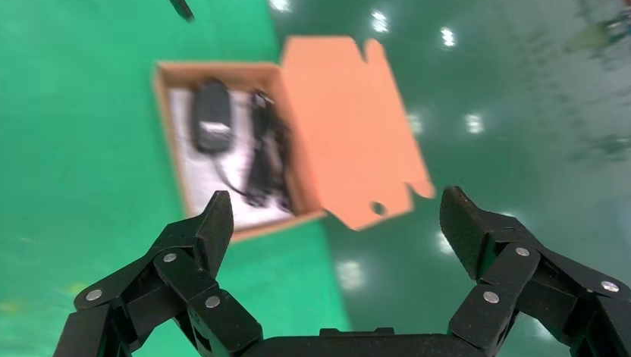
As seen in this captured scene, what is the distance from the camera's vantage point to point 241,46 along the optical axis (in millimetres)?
577

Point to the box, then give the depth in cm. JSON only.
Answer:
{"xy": [167, 131], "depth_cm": 45.6}

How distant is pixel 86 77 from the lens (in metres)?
0.426

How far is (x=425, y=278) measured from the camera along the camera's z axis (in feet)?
2.137

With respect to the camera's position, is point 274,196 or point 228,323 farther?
point 274,196

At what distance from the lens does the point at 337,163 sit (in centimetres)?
50.9

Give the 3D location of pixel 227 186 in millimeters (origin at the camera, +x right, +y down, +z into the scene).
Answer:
(-128, 12, 477)

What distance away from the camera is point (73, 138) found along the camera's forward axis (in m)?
0.397

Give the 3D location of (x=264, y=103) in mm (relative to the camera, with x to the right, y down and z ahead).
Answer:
(-85, -125, 552)

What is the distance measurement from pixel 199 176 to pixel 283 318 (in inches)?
9.16

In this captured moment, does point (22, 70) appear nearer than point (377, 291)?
Yes

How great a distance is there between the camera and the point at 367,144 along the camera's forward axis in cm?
55.6

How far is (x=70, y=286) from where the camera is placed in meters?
0.351

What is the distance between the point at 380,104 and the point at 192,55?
329mm

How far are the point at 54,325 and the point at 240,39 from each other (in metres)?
0.486

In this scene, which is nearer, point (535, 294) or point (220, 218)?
point (535, 294)

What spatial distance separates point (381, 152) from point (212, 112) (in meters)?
0.280

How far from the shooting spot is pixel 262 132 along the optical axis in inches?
21.11
